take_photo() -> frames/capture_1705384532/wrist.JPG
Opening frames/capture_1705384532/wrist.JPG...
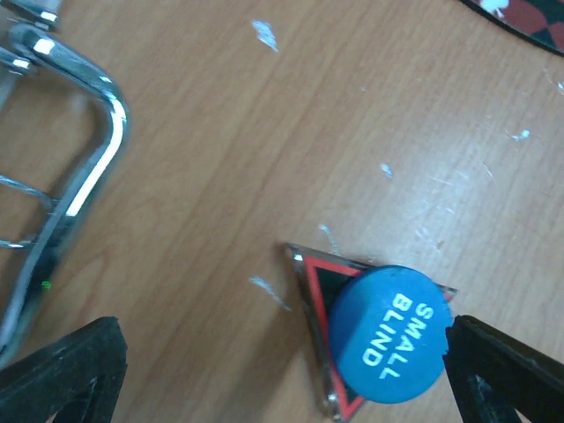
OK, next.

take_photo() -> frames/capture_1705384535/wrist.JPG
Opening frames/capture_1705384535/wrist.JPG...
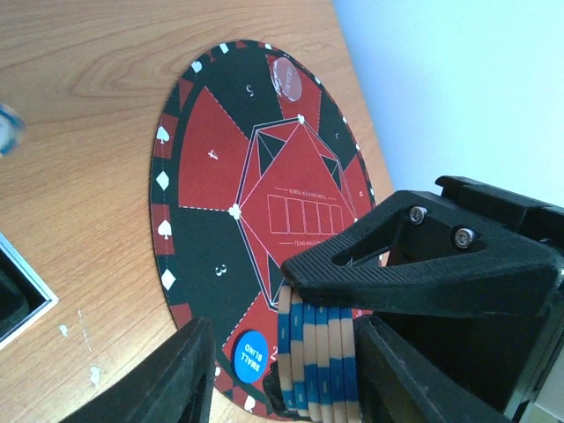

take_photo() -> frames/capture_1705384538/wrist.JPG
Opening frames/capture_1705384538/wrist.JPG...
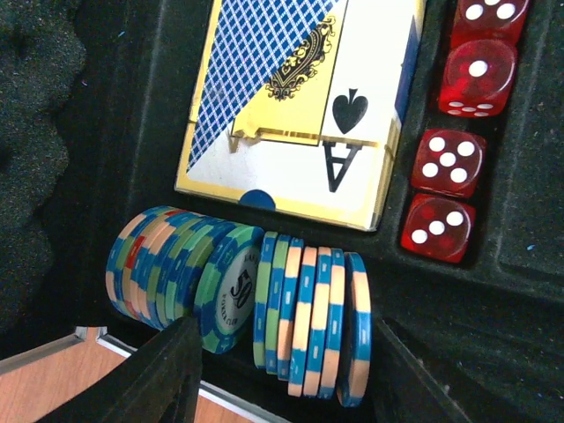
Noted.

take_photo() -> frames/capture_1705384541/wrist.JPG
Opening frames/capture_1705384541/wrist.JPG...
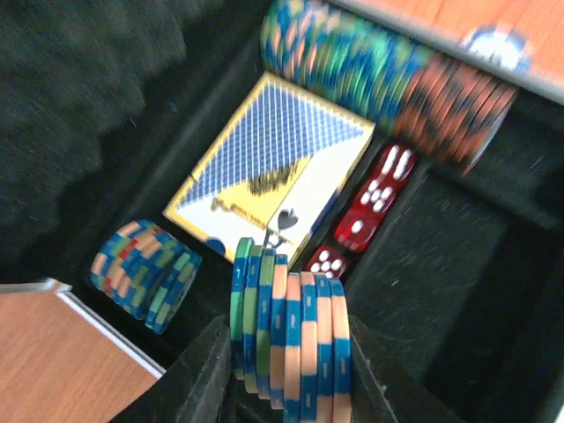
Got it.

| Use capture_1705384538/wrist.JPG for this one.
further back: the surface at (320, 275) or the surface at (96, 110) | the surface at (96, 110) |
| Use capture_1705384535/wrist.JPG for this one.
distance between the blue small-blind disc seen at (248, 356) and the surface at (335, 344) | 0.274 m |
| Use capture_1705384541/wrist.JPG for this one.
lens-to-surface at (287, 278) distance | 0.085 m |
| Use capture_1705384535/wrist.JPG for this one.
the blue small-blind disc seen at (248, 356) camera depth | 0.336 m |
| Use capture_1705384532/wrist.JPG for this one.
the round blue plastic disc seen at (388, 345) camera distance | 0.121 m |
